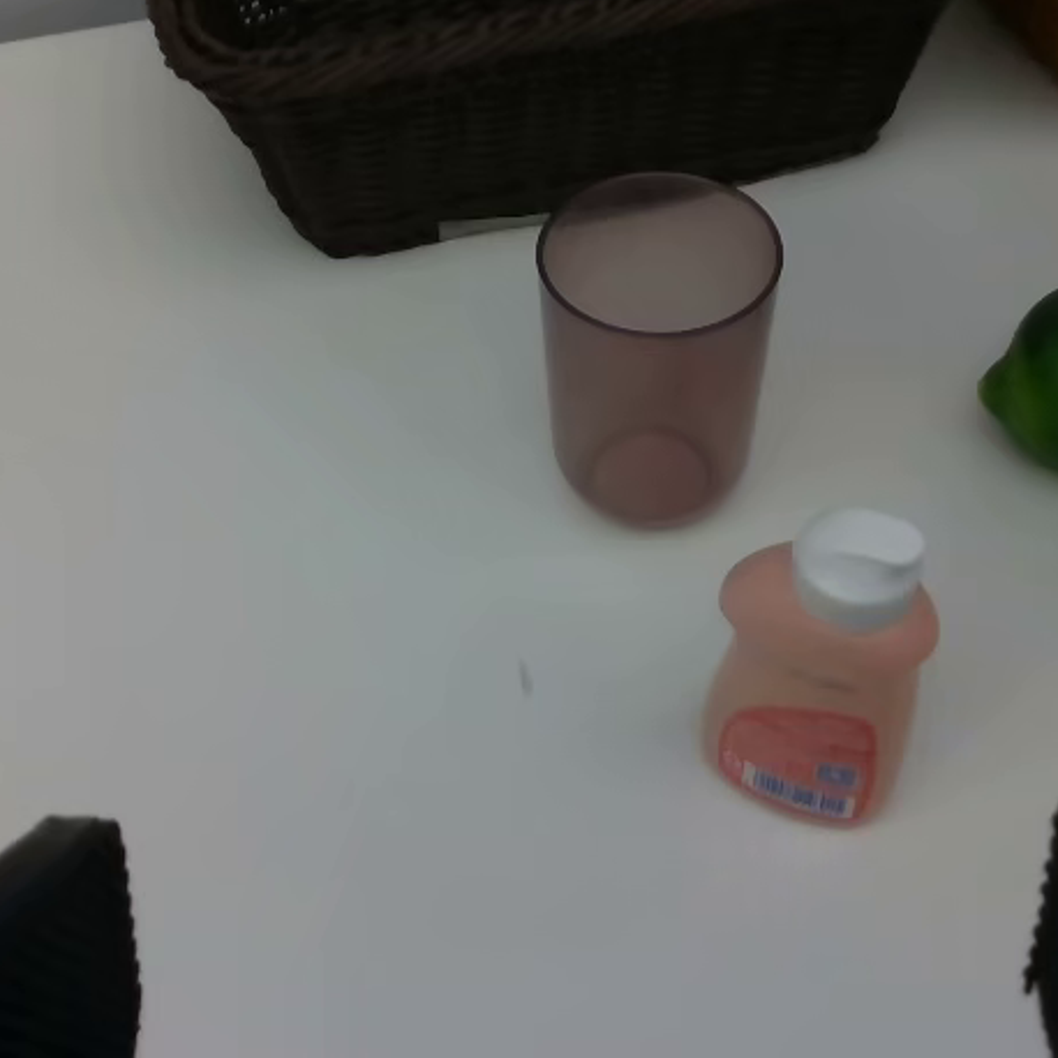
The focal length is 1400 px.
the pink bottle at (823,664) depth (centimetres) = 32.6
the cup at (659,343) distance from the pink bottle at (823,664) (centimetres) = 9.9
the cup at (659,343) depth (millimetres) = 372
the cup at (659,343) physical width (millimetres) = 63
